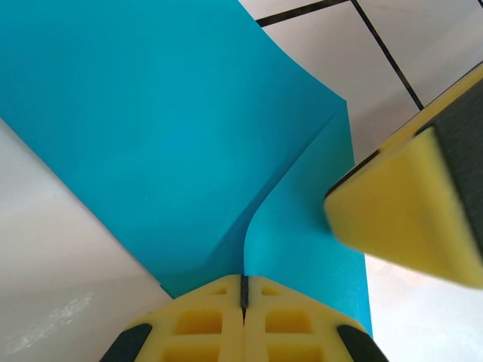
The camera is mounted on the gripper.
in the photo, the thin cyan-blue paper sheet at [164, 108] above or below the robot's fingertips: above
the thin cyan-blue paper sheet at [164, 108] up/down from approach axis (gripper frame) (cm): 4.9 up
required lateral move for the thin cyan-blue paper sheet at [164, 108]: left
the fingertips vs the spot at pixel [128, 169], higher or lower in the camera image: lower
